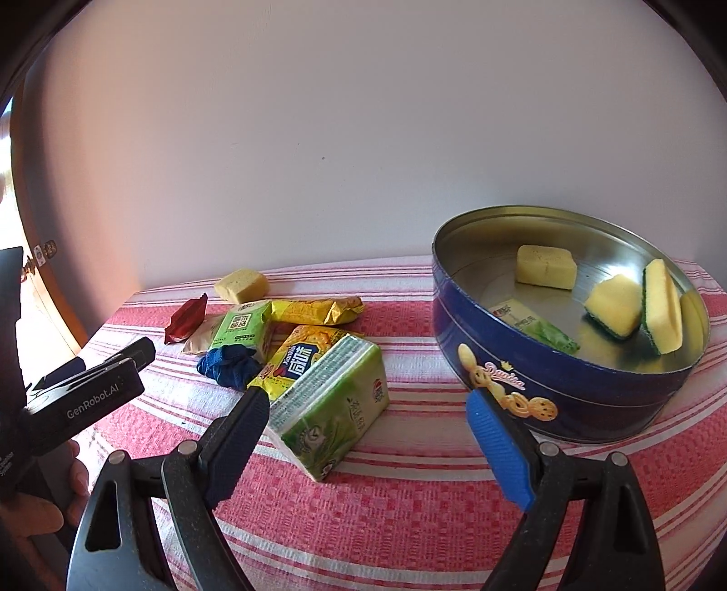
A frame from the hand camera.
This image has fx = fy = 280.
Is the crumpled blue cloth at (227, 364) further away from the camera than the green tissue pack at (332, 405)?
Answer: Yep
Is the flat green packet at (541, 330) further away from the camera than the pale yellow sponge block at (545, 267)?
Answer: Nope
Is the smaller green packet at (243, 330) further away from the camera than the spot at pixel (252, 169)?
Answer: Nope
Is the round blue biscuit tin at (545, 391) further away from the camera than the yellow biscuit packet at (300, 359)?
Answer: Nope
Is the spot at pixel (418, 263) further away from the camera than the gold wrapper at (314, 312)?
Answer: Yep
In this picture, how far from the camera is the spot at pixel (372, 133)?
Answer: 266 mm
